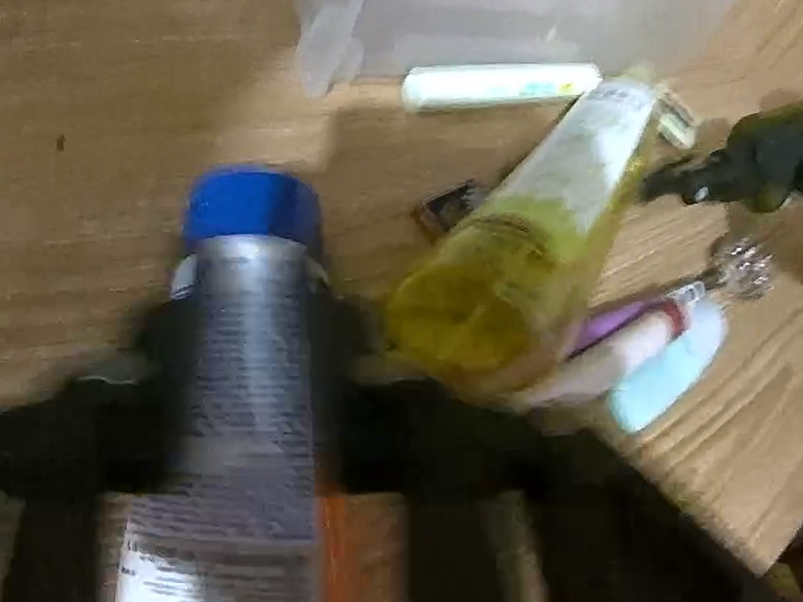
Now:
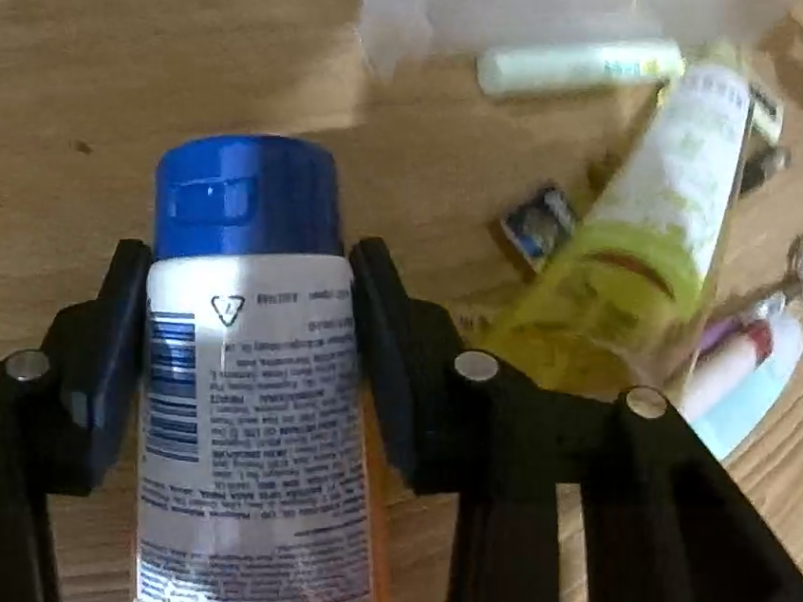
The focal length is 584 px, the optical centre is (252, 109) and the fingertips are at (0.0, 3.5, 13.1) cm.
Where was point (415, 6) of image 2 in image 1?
[348, 33]
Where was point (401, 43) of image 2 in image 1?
[335, 64]
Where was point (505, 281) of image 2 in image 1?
[423, 263]
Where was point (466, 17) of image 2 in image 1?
[395, 42]
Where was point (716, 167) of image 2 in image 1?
[613, 161]
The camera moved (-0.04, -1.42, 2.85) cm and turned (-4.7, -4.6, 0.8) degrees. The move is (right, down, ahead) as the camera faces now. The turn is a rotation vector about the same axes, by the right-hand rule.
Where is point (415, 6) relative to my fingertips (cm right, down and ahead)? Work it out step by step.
Match in image 1: (348, 33)
Lens distortion: too large to triangulate
Depth by eye ≈ 15.9 cm
Right of the camera ≈ 4.6 cm
Down from the camera ≈ -2.9 cm
From the fingertips = (right, down, depth) − fingertips = (4.6, -2.9, 15.9) − (0.0, 3.5, 13.1) = (4.6, -6.4, 2.8) cm
Is that point where the fingertips would close? no
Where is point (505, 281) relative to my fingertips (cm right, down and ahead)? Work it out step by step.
Match in image 1: (423, 263)
Lens distortion: too large to triangulate
Depth by eye ≈ 15.1 cm
Right of the camera ≈ 7.2 cm
Down from the camera ≈ 4.9 cm
From the fingertips = (right, down, depth) − fingertips = (7.2, 4.9, 15.1) − (0.0, 3.5, 13.1) = (7.2, 1.4, 2.0) cm
Is that point where the fingertips would close? no
